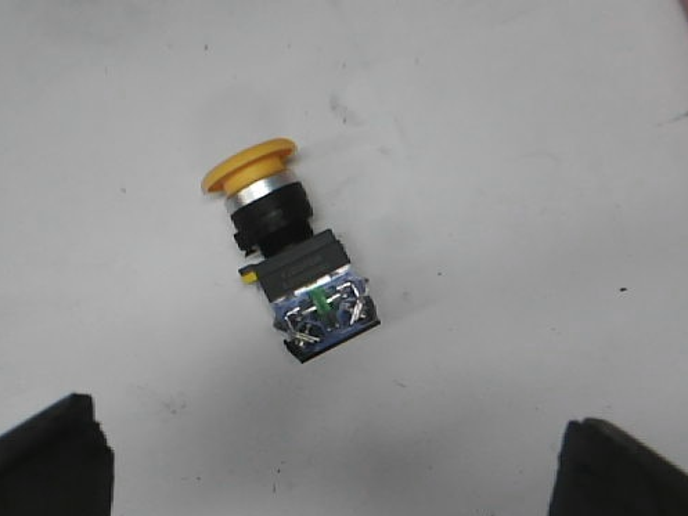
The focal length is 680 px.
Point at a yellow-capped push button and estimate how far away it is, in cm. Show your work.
Position in the image: (262, 159)
Edge pixels: (202, 189), (295, 145)
Size in pixels = √((295 − 202)² + (189 − 145)²) = 103 px
Actual size ≈ 3.7 cm
Distance = focal length × actual size ÷ size in pixels = 680 × 3.7 ÷ 103 = 24.4 cm
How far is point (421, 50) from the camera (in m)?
0.279
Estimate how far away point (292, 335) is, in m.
0.239
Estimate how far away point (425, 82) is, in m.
0.277
